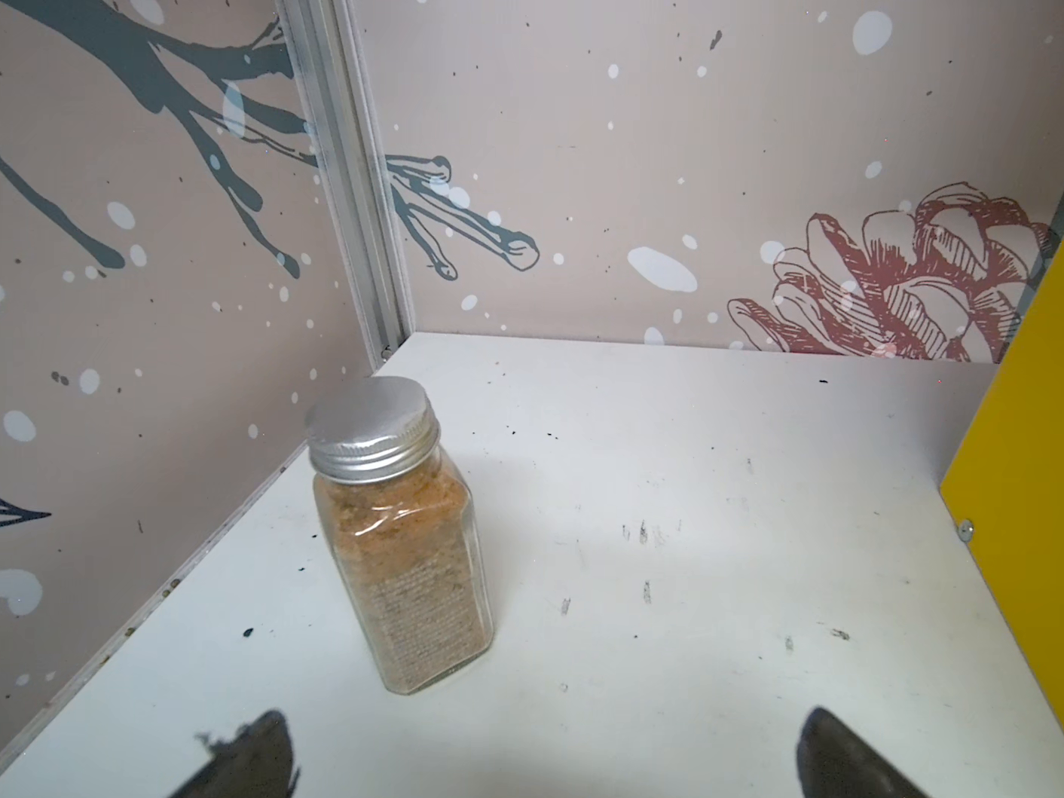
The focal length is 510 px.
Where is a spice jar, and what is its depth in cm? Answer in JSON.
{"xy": [395, 500], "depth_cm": 16.7}
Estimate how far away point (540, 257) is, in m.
0.477
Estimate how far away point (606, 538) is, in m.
0.276
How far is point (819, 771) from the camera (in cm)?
8.7
